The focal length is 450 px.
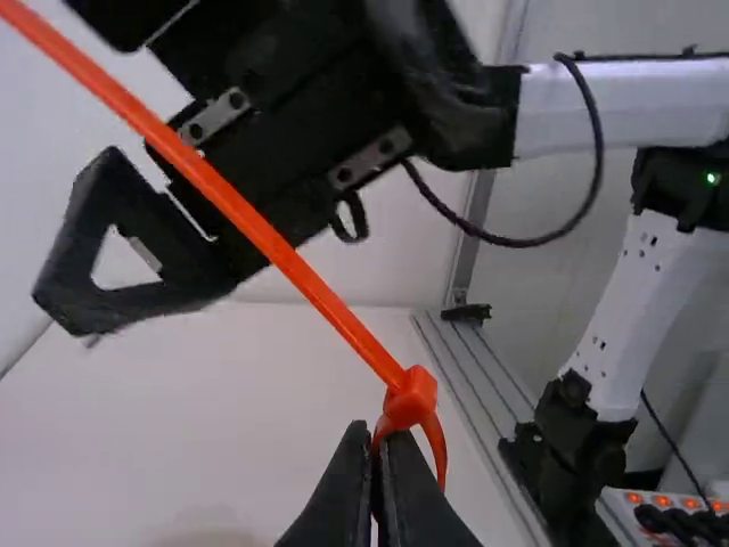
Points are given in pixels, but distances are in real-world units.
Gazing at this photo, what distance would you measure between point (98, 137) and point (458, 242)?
702 mm

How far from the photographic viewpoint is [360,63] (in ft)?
0.523

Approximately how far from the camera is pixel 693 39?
2.859 feet

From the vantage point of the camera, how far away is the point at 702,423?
4.203 feet

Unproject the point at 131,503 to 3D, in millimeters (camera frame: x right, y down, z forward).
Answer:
(-266, 246, 481)

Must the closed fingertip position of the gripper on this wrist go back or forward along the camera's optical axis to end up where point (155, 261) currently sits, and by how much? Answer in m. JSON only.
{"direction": "forward", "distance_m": 0.066}

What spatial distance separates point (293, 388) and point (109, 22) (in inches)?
24.17

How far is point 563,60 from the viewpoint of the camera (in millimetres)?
265

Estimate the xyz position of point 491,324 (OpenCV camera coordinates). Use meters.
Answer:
(0.286, 0.113, 1.089)

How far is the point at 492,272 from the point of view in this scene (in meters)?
1.028

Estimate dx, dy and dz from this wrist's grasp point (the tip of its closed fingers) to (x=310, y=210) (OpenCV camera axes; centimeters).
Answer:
(-2.5, -6.1, 7.9)

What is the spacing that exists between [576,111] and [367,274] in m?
0.716

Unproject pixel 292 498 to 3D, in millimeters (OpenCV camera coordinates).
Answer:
(-96, 257, 514)

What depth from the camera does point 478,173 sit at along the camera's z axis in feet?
2.880

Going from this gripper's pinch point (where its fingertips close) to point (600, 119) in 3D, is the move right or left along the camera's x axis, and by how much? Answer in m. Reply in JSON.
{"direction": "right", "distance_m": 0.144}

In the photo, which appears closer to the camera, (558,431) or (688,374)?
(558,431)

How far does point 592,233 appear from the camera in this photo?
103.4 centimetres

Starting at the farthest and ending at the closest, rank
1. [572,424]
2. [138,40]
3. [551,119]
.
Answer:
[572,424]
[551,119]
[138,40]

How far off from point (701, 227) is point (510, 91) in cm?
21.7

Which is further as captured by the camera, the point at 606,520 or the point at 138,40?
the point at 606,520

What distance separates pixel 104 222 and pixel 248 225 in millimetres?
70

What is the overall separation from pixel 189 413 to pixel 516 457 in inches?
17.52

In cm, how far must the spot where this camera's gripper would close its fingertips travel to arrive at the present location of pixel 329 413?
59.0

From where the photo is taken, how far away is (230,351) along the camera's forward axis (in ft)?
2.515

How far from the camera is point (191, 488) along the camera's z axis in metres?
0.508

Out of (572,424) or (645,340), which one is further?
(572,424)

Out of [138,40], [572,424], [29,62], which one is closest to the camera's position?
[138,40]
